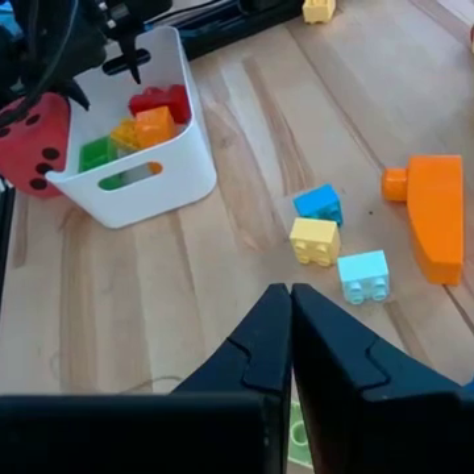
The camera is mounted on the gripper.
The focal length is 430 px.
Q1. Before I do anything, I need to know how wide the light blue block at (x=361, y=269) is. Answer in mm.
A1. Probably around 31mm.

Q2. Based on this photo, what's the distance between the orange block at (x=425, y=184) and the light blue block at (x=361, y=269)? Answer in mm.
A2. Around 84mm.

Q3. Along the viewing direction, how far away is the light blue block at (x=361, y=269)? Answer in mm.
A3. Estimated at 289mm.

